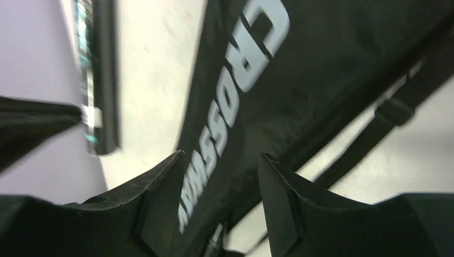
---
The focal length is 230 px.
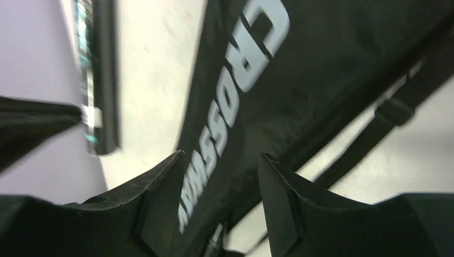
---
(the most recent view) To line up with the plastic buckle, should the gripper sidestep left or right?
right

